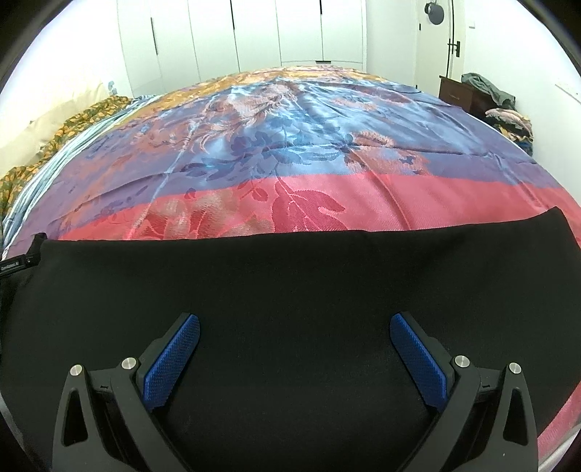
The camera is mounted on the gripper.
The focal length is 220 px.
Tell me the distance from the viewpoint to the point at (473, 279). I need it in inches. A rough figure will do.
Seen from the camera, the point at (473, 279) lies at a depth of 4 in.
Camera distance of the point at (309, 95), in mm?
Measured from the camera, the point at (309, 95) is 374 mm away.
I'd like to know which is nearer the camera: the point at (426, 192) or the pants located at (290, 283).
For the point at (426, 192) versus the pants located at (290, 283), closer to the camera is the pants located at (290, 283).
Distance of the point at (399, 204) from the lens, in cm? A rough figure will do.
Looking through the camera, the point at (399, 204) is about 15 cm away.
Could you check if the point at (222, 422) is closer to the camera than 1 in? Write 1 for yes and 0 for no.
0
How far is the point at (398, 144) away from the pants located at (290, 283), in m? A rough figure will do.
A string stretched from the point at (398, 144) to the pants located at (290, 283) would measure 0.21 m.
